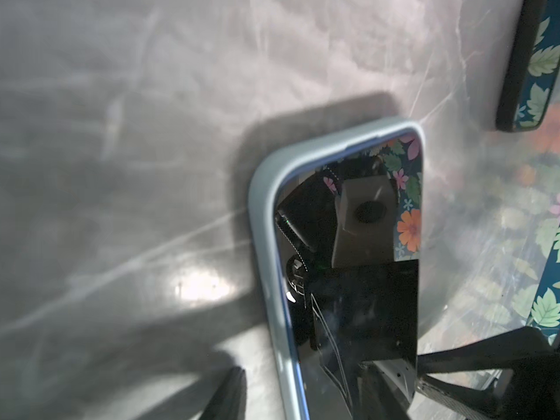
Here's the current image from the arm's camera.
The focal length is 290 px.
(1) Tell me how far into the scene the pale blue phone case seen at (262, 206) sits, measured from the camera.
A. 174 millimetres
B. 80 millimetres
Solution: B. 80 millimetres
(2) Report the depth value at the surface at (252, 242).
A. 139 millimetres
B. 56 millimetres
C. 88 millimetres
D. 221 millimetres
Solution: C. 88 millimetres
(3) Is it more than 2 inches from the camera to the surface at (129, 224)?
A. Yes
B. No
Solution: A. Yes
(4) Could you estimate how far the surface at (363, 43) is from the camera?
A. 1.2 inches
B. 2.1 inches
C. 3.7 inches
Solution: C. 3.7 inches
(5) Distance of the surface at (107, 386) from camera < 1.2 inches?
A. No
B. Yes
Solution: A. No
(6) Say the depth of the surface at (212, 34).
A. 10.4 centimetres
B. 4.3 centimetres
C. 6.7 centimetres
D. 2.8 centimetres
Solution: C. 6.7 centimetres
